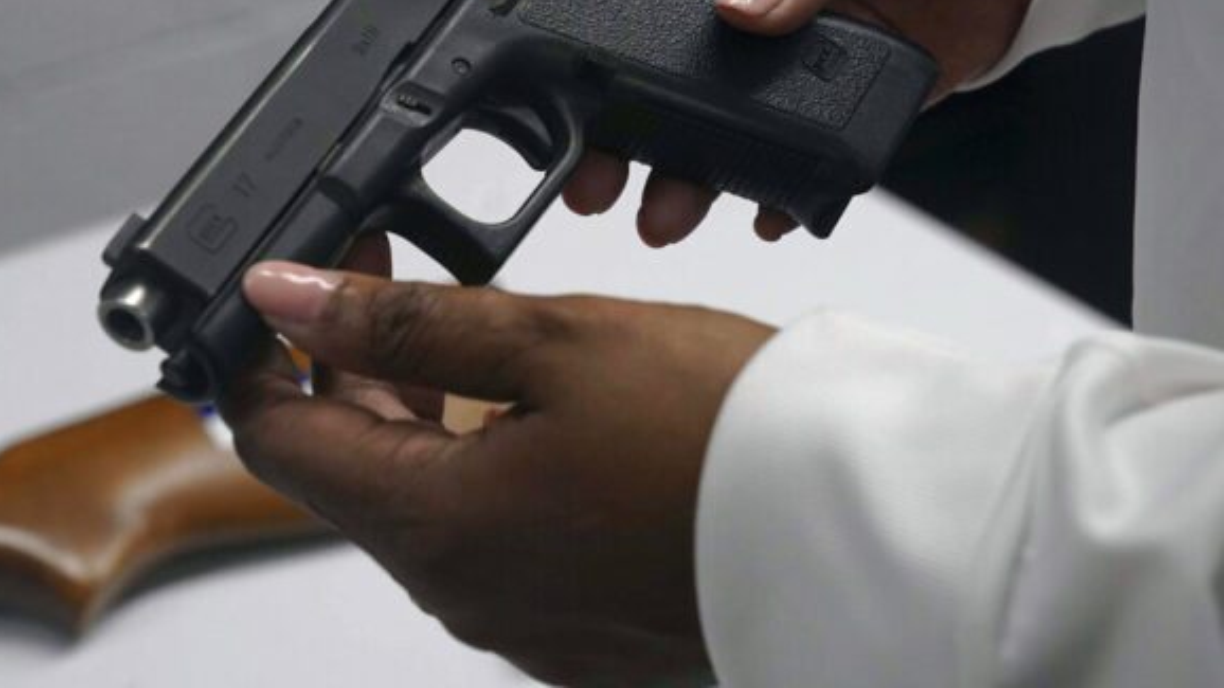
Query: Estimate the camera's range to the semi-automatic pistol at (513, 77). A rough figure will do.
Result: 687 millimetres.
